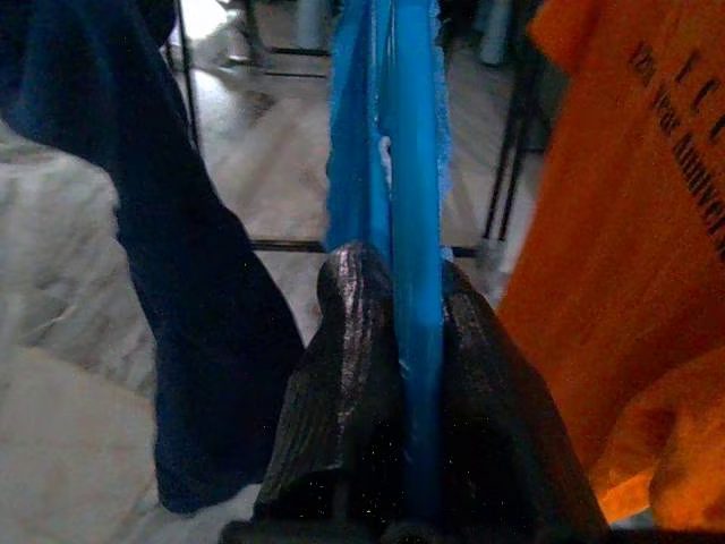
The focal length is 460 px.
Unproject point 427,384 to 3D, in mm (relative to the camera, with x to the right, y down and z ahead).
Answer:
(9, 16, 64)

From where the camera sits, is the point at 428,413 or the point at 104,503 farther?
the point at 104,503

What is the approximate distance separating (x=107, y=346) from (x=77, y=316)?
9.9cm

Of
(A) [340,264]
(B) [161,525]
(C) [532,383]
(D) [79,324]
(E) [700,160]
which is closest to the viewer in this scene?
(C) [532,383]

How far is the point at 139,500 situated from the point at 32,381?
1.000 ft

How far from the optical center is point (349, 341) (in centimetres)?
6.3

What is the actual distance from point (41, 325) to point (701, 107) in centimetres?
101.9

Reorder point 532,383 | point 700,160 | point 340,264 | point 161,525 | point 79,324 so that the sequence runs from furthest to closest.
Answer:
point 79,324
point 161,525
point 700,160
point 340,264
point 532,383

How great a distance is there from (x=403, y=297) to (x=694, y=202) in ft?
0.94

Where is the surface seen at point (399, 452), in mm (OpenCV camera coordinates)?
(5, 25, 62)

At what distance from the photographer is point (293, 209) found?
1.09 metres

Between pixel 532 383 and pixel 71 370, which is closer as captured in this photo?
pixel 532 383

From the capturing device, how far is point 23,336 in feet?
2.79

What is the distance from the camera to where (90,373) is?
0.81 m

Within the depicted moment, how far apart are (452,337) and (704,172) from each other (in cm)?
28.5

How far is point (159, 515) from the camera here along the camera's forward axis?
675 mm

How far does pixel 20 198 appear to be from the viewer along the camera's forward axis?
42.20 inches

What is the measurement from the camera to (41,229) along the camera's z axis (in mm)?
1013

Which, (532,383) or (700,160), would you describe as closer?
(532,383)

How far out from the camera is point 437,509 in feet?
0.20

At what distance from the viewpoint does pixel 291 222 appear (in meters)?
1.06

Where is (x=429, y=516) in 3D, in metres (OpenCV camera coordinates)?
(0.009, 0.034, 0.062)
